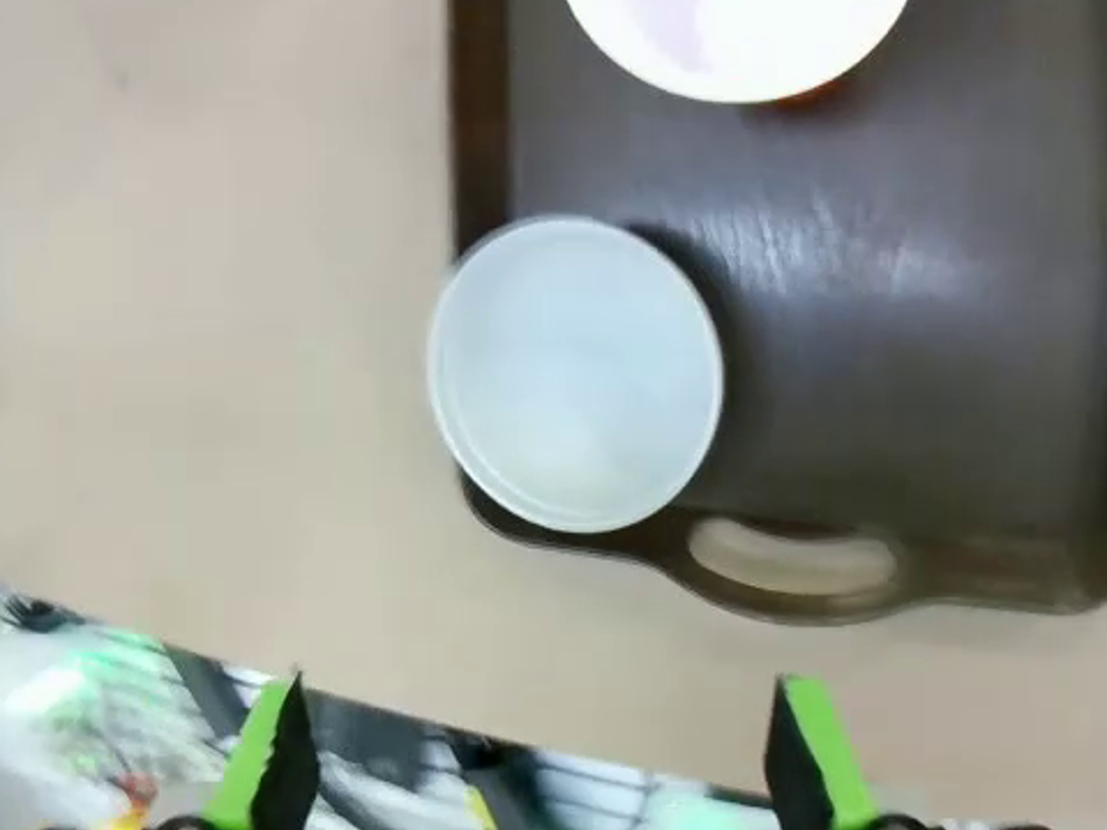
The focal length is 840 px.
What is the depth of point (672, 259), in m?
0.325
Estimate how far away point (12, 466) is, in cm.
54.5
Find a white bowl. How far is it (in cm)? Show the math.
Position in the image: (573, 346)
Edge pixels: (440, 306), (710, 442)
Apparent span = sqrt((710 - 440)^2 + (442 - 306)^2) = 302 px
Physical span ≈ 11.6 cm
Distance = focal length * physical span / apparent span = 840 * 11.6 / 302 = 32.3 cm
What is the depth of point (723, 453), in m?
0.339
